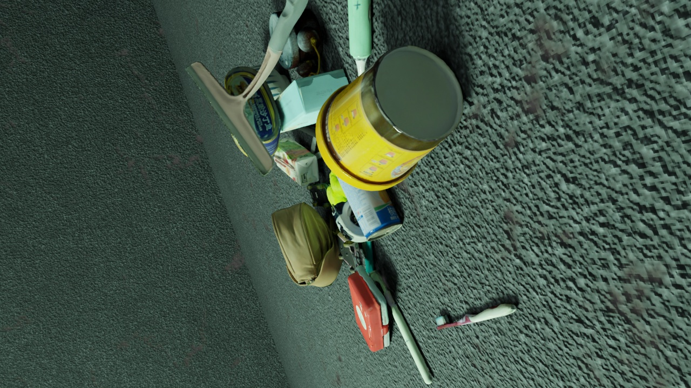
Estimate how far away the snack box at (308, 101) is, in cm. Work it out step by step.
Endpoints: (276, 101), (348, 83)
Real span ~ 11.1 cm
Span in pixels = sqrt((348 - 276)**2 + (101 - 83)**2) = 74 px
Focal length ~ 500 px
Distance = focal length * real span / span in pixels = 500 * 11.1 / 74 = 75.0 cm
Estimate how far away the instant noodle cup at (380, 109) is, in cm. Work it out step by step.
Endpoints: (331, 171), (444, 62)
Real span ~ 15.4 cm
Span in pixels = sqrt((444 - 331)**2 + (171 - 62)**2) = 157 px
Distance = focal length * real span / span in pixels = 500 * 15.4 / 157 = 49.0 cm
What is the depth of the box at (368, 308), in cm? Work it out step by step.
Endpoints: (361, 265), (378, 350)
Real span ~ 14.4 cm
Span in pixels = sqrt((378 - 361)**2 + (350 - 265)**2) = 87 px
Distance = focal length * real span / span in pixels = 500 * 14.4 / 87 = 82.8 cm
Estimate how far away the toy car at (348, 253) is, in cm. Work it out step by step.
Endpoints: (337, 232), (355, 270)
Real span ~ 7.2 cm
Span in pixels = sqrt((355 - 337)**2 + (270 - 232)**2) = 42 px
Distance = focal length * real span / span in pixels = 500 * 7.2 / 42 = 85.7 cm
